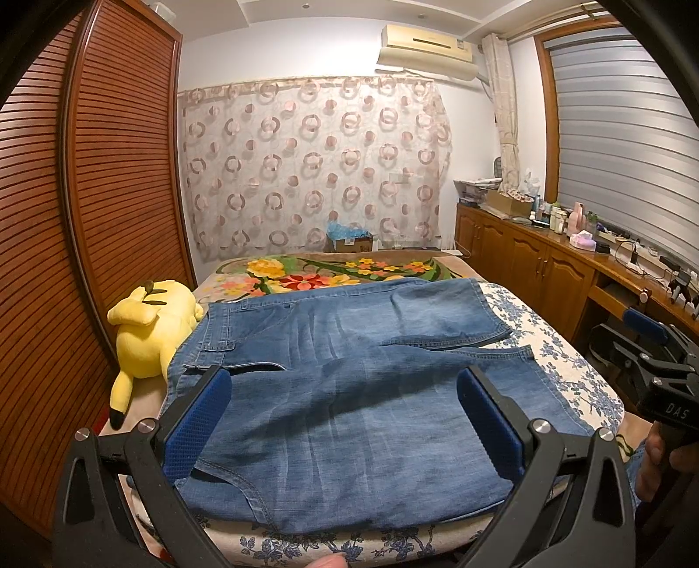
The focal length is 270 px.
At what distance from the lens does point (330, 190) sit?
205.6cm

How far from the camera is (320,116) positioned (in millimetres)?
1799

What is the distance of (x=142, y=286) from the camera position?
2.128ft

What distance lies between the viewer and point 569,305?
43.79 inches

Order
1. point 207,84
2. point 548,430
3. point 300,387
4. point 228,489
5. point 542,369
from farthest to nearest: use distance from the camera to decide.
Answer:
point 207,84, point 542,369, point 300,387, point 228,489, point 548,430

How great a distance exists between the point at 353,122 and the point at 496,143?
1.362 m

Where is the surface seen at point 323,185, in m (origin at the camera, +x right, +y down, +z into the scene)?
(-0.200, -0.779, 2.031)

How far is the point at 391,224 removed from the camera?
2.216 metres

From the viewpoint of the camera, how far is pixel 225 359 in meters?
0.349

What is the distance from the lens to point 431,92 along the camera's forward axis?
1794 mm

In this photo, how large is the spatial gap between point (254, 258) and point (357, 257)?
0.596m

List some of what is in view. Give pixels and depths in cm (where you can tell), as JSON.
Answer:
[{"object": "slatted wardrobe", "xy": [87, 219]}, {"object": "blue-flowered white sheet", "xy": [564, 372], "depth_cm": 31.0}, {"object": "yellow plush toy", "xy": [149, 333], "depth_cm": 50.7}, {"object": "floral blanket", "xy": [332, 271], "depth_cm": 135.8}]

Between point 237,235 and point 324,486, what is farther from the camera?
point 237,235

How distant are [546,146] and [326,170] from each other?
1747 millimetres

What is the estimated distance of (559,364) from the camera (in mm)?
328

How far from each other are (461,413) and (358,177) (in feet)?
6.716

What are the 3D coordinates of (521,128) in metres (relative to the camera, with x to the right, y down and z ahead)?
(1.423, -1.294, 1.624)
